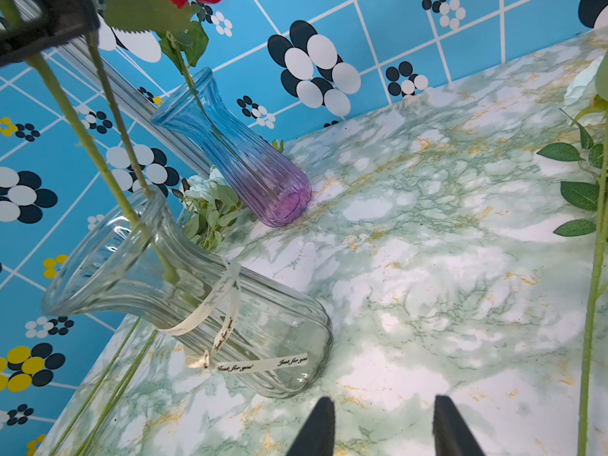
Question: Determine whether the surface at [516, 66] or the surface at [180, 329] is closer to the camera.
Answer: surface at [180, 329]

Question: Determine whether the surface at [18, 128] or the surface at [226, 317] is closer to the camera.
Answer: surface at [226, 317]

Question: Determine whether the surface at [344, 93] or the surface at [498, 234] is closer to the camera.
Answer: surface at [498, 234]

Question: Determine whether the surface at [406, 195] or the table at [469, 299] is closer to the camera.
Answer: table at [469, 299]

